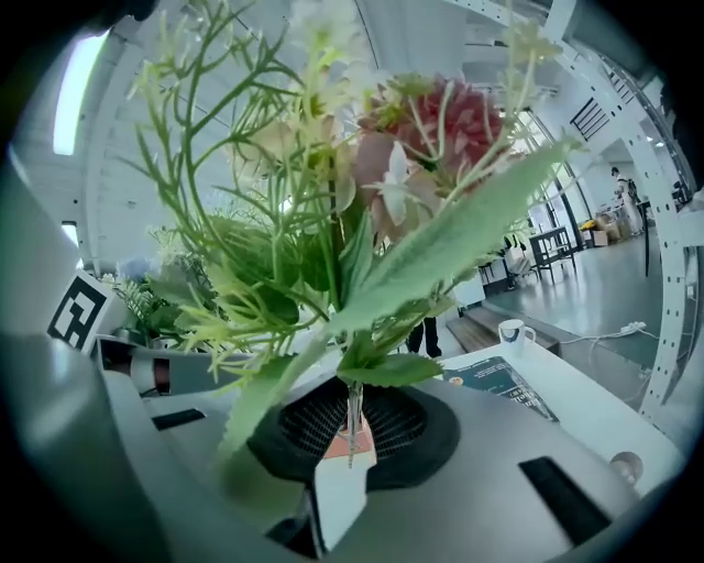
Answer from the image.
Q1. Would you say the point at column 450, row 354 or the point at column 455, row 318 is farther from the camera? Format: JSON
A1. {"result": "point at column 455, row 318"}

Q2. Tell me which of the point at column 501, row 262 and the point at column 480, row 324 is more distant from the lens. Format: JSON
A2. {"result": "point at column 501, row 262"}

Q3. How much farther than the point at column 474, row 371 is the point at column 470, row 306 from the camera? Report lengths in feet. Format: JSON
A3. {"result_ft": 7}

